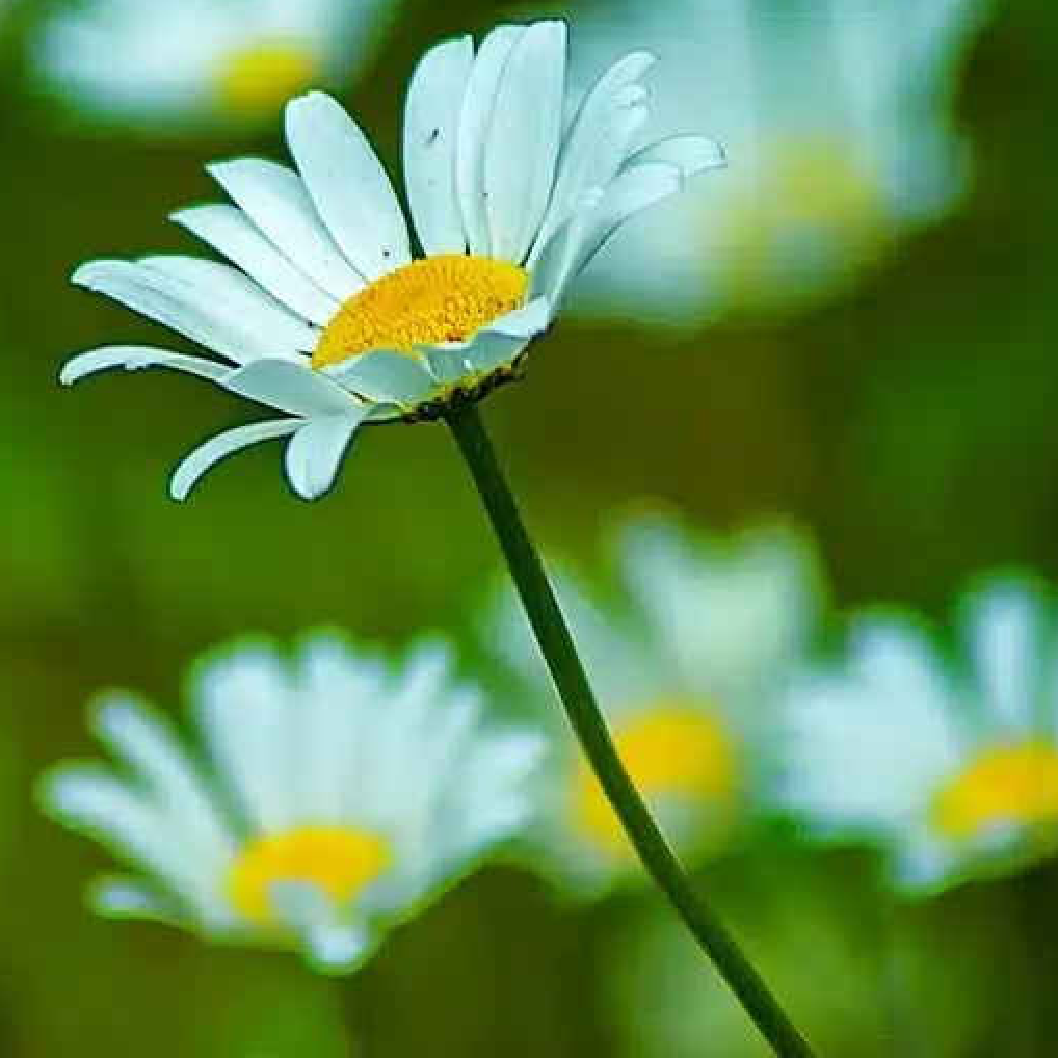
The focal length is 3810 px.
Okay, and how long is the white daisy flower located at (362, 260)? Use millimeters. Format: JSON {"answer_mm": 44}
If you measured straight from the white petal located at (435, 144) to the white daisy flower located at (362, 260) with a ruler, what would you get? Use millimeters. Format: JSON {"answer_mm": 11}
